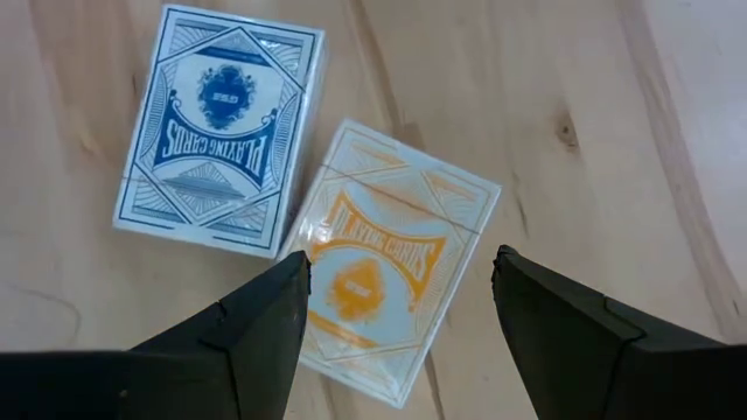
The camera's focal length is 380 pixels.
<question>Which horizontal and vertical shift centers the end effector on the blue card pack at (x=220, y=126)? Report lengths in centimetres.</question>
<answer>6.9 left / 3.3 up</answer>
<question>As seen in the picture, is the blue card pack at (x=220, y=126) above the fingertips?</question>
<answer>yes</answer>
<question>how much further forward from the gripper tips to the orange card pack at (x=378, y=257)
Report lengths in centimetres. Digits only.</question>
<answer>3.0</answer>
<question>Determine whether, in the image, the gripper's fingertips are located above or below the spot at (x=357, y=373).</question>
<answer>above</answer>
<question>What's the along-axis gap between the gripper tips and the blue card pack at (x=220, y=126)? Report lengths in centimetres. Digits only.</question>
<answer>5.2</answer>
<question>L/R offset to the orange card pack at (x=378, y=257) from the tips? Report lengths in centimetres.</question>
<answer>0.8 left</answer>
